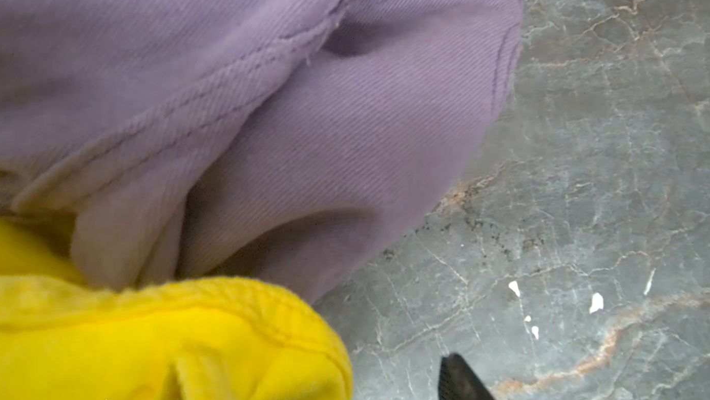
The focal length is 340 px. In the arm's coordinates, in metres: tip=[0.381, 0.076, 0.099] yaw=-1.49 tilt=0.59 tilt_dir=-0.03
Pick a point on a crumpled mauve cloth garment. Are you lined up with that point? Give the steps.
Crumpled mauve cloth garment: pixel (149, 24)
Going straight down, the gripper lands at: (347, 297)
Offset right in the image ≈ -0.057 m
Offset up in the image ≈ 0.085 m
Image right, in the arm's axes = (cos(yaw), sin(yaw)) = (cos(-1.49), sin(-1.49)) = (0.081, -0.997)
Image up, in the arm's axes = (-sin(yaw), cos(yaw)) = (0.997, 0.081)
Move = offset right * image right + offset up * image up = -0.057 * (0.081, -0.997) + 0.085 * (0.997, 0.081) = (0.080, 0.064) m
New position = tip + move = (0.381, 0.076) + (0.080, 0.064) = (0.461, 0.140) m
Distance to move = sqrt(0.080^2 + 0.064^2) = 0.102 m
Lined up (within 0.02 m)? 0.102 >= 0.02, so no
